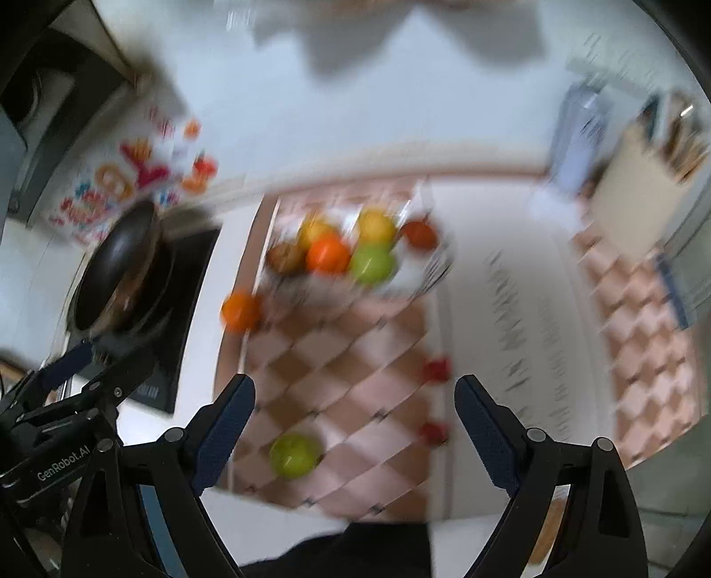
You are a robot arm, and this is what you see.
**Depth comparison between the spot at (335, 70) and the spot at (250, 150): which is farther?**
Checking the spot at (335, 70) against the spot at (250, 150), the farther from the camera turns out to be the spot at (250, 150).

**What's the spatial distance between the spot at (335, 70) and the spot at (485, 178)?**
The spot at (335, 70) and the spot at (485, 178) sit about 32.9 centimeters from each other.

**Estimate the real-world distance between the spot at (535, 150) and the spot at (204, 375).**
The direct distance between the spot at (535, 150) and the spot at (204, 375) works out to 73.6 centimeters.

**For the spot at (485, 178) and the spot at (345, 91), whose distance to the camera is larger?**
Between the spot at (485, 178) and the spot at (345, 91), the greater distance from the camera belongs to the spot at (485, 178).

